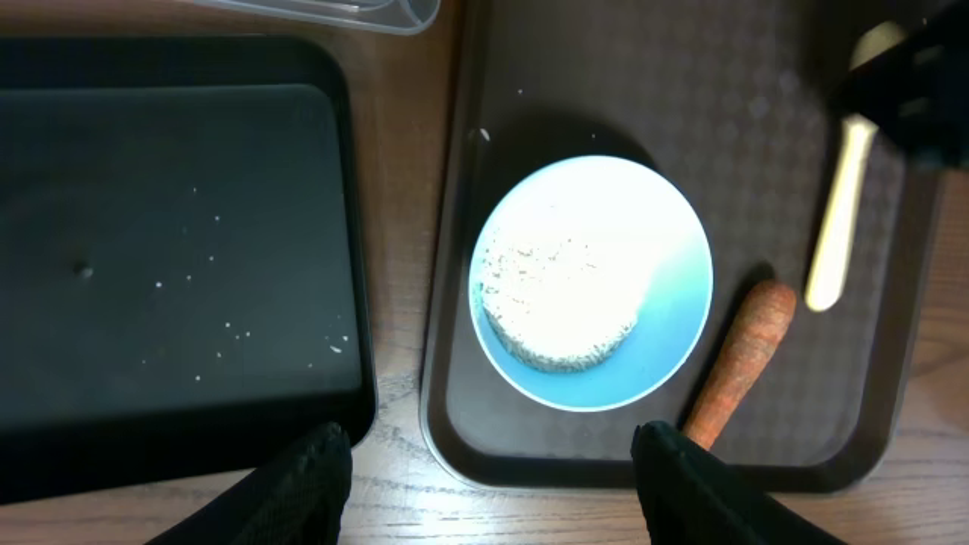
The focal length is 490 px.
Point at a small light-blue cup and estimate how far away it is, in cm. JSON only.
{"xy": [600, 388], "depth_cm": 26.0}
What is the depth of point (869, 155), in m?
0.303
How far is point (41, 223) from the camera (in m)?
0.228
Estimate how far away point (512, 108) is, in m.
0.262
